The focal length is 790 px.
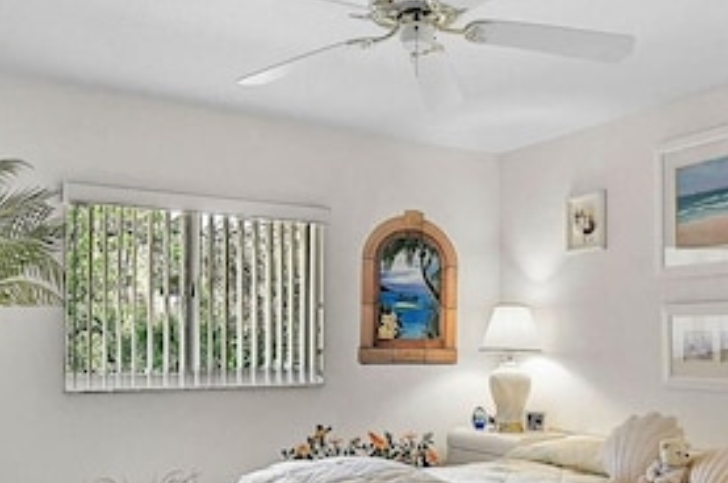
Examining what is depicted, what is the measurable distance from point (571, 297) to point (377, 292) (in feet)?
3.76

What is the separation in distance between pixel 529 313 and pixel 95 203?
2551 millimetres

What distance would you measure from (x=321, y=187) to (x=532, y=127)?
125 cm

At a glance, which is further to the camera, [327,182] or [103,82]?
[327,182]

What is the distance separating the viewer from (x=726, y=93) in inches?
154

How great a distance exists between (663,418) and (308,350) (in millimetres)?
1969

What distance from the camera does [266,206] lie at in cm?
443

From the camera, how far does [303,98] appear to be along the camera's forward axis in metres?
4.14

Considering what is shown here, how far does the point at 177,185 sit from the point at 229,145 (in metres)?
0.38

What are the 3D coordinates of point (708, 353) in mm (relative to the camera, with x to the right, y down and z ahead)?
(1658, 550, 3785)

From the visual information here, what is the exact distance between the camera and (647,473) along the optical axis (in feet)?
10.4

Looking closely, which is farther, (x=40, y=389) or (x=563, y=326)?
(x=563, y=326)

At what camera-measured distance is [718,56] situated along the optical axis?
3528 millimetres

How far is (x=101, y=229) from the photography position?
3958mm

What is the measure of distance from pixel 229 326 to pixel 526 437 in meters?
1.74

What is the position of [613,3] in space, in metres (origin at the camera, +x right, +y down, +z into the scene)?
(0.90, -0.84, 3.00)

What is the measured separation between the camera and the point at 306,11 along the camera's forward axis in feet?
10.0

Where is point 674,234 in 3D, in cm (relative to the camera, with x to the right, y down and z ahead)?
(156, -2, 404)

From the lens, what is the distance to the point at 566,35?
2.44m

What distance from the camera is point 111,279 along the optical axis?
398 centimetres
